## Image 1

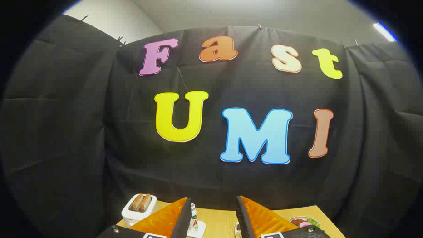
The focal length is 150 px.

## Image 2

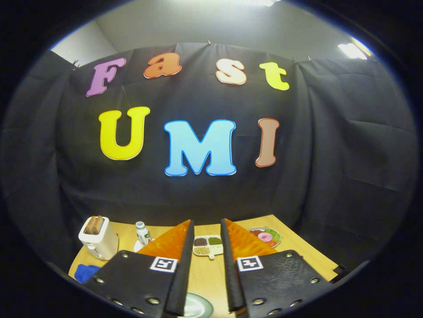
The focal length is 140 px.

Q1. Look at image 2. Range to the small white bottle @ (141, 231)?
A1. Roughly 412 mm.

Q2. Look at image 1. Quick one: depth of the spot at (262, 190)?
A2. Roughly 614 mm.

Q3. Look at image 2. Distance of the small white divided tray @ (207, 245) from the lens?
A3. 536 mm from the camera.

